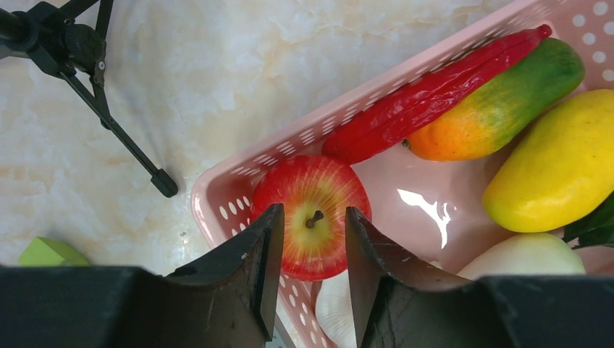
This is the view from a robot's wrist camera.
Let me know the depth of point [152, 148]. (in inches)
9.8

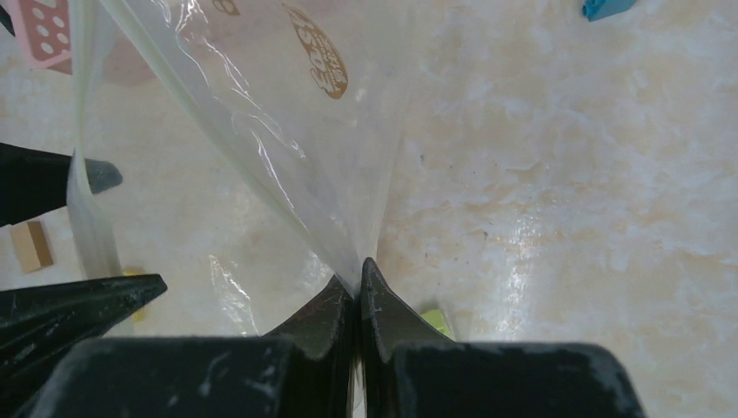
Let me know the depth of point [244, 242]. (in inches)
14.0

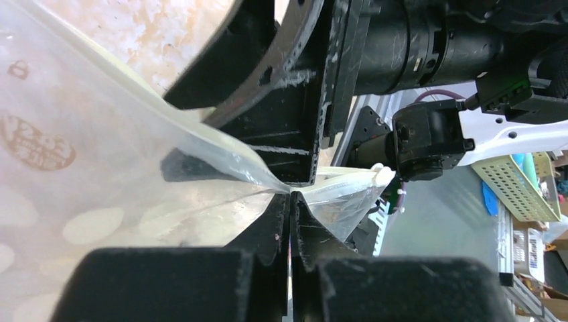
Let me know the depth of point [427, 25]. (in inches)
5.9

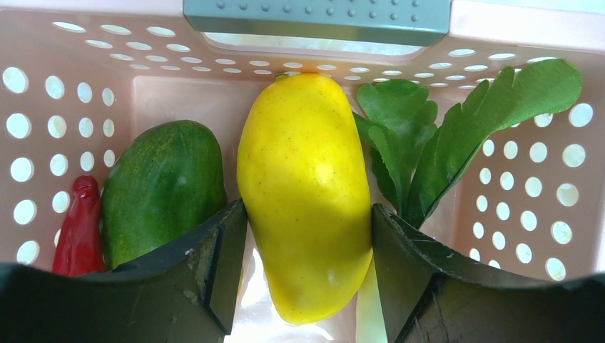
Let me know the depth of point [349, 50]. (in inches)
4.5

